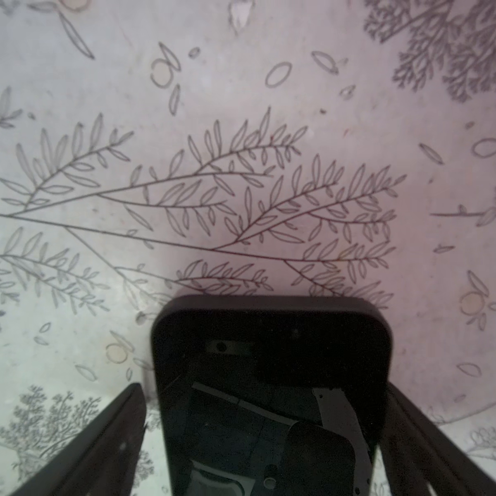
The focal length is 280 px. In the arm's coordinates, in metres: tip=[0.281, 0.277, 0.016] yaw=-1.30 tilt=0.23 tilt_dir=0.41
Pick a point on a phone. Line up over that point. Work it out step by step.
Phone: at (271, 344)
Going straight down, the gripper lands at: (256, 400)
Gap right in the image ≈ 0.005 m
Gap up in the image ≈ 0.025 m
Image right, in the arm's axes = (cos(yaw), sin(yaw)) = (cos(-1.30), sin(-1.30)) = (0.267, -0.964)
Image up, in the arm's axes = (-sin(yaw), cos(yaw)) = (0.964, 0.267)
Move = gap right × image right + gap up × image up = 0.005 × (0.267, -0.964) + 0.025 × (0.964, 0.267) = (0.025, 0.002) m
New position = tip + move = (0.281, 0.277) + (0.025, 0.002) = (0.306, 0.279) m
Length of the move = √(0.025² + 0.002²) = 0.025 m
Lined up before the move (within 0.02 m)? 0.025 ≥ 0.02, so no
